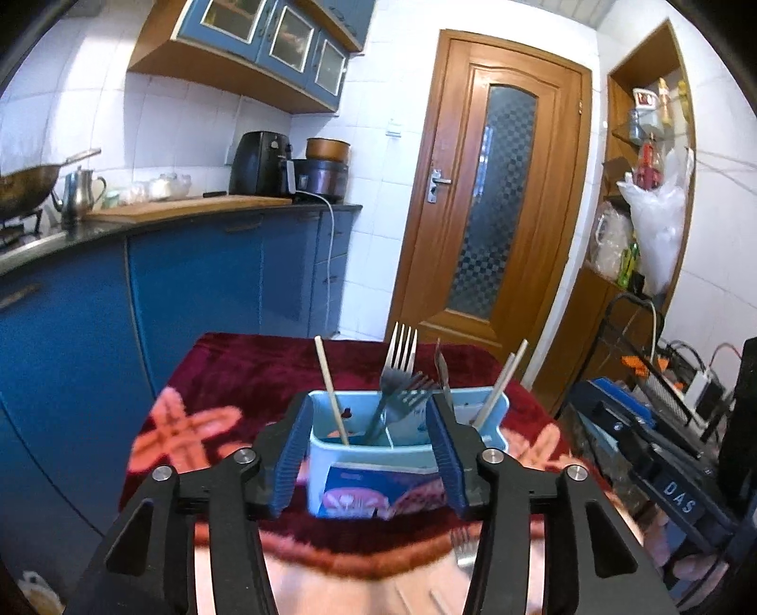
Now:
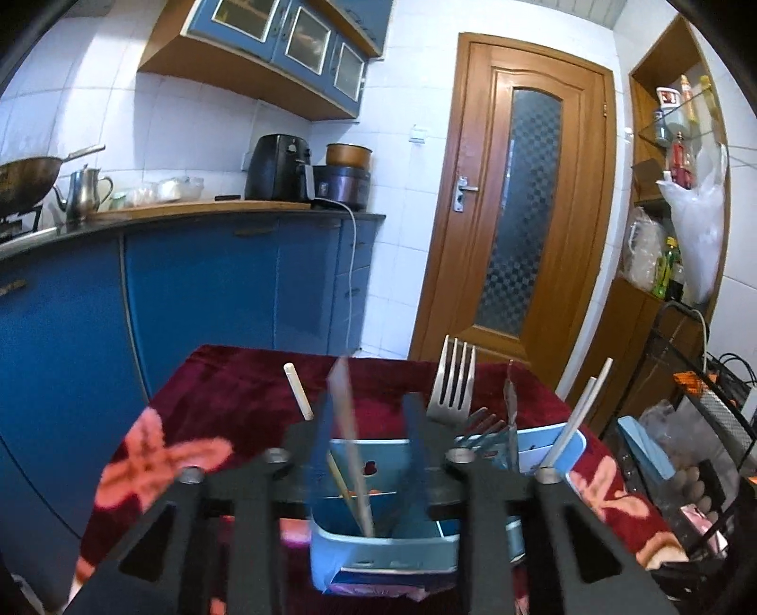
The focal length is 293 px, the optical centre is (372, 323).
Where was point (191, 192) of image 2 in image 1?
[180, 189]
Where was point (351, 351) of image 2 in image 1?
[330, 334]
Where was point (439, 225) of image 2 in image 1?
[413, 216]
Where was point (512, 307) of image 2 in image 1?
[482, 293]
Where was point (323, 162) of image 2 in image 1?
[303, 156]
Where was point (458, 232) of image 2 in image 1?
[431, 222]
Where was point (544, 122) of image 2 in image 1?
[518, 118]
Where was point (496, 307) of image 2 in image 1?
[467, 293]
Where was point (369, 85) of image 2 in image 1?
[349, 79]
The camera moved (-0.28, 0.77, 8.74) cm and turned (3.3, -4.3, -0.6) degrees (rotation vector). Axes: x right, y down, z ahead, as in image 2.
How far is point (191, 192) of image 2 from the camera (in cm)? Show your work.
In image 1: (180, 189)
Lens distortion: too large to triangulate
Depth: about 74.8 cm
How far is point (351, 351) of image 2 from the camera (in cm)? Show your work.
In image 1: (330, 334)
Lens distortion: small
Corrected for the turn = (330, 334) rotated by (-3.3, 4.3, 0.6) degrees = (352, 350)
Shift in x = 352 - 351 = 1 px, too small to triangulate
Depth: about 163.1 cm
